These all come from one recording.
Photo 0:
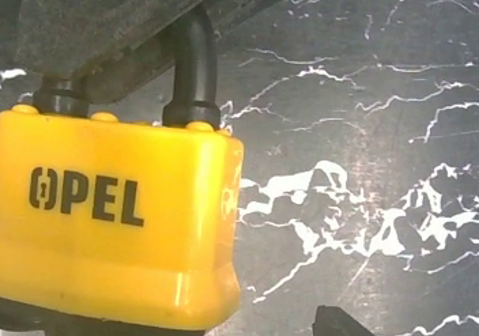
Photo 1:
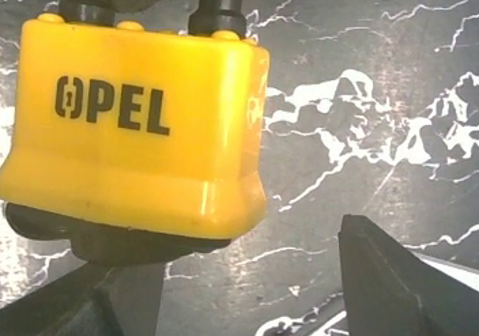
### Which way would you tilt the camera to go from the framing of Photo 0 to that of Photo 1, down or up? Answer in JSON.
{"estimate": "down"}

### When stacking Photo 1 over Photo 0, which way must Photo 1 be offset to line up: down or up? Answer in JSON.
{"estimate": "down"}

